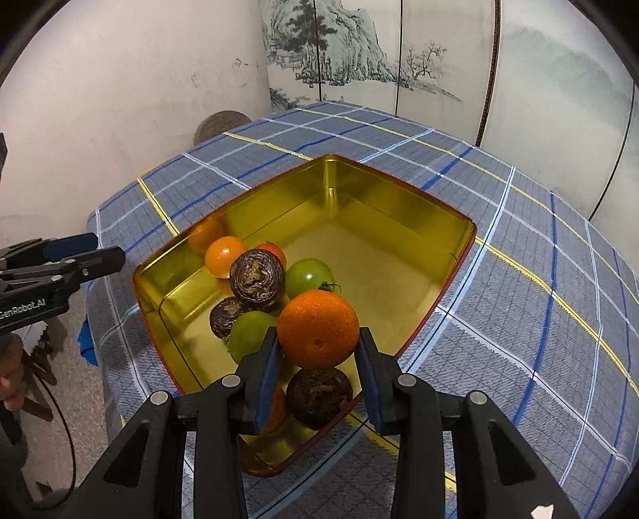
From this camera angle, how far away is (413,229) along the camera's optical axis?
0.231 metres

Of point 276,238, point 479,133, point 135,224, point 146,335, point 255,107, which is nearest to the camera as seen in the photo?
point 146,335

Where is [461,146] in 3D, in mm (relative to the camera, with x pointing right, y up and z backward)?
(300, 259, -399)

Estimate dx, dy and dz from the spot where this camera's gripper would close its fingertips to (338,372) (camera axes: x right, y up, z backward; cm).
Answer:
(1.1, -2.3, -0.5)

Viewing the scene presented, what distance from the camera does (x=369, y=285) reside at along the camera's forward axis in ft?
0.646

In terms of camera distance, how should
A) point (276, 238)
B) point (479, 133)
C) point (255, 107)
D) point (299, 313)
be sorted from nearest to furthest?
point (299, 313)
point (276, 238)
point (479, 133)
point (255, 107)

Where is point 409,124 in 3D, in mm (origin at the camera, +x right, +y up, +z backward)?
(211, 338, -466)

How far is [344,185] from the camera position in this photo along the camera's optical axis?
261 millimetres

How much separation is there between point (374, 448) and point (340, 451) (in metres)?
0.021

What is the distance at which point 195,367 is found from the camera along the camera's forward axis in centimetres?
15.6

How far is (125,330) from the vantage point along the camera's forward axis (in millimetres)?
173

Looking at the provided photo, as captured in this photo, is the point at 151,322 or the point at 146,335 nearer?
the point at 151,322

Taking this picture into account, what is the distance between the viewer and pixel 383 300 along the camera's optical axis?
187mm

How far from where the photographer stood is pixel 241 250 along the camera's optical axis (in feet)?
0.629

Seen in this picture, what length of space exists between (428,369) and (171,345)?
0.608 ft

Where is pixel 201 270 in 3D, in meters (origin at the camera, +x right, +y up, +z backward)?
(-0.108, 0.000, -0.211)

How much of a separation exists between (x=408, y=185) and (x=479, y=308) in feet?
0.418

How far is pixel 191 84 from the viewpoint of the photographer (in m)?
1.053

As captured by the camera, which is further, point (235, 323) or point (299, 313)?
point (235, 323)

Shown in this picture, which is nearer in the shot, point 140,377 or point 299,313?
point 299,313

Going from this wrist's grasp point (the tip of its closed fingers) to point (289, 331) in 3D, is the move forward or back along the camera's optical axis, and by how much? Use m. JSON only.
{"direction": "back", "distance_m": 0.028}

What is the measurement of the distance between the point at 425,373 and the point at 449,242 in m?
0.123

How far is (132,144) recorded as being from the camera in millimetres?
1017

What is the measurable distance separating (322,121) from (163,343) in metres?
0.514

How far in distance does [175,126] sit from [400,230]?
1.605m

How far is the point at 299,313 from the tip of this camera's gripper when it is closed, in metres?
0.035

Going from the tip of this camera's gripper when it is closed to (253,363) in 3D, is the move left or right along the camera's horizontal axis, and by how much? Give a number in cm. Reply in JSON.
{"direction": "left", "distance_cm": 2.5}
